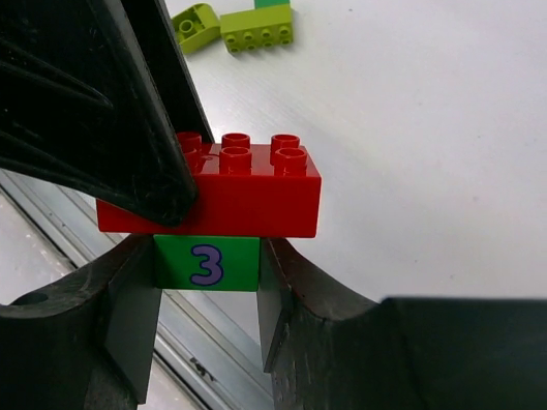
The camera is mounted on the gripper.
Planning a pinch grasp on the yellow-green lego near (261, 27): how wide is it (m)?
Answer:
0.032 m
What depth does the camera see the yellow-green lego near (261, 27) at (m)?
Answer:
0.356 m
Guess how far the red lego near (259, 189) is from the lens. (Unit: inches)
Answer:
4.4 in
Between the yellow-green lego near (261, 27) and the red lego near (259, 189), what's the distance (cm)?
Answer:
27.8 cm
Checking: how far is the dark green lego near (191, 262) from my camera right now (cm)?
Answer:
12.3 cm
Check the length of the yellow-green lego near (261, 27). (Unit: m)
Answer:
0.062 m
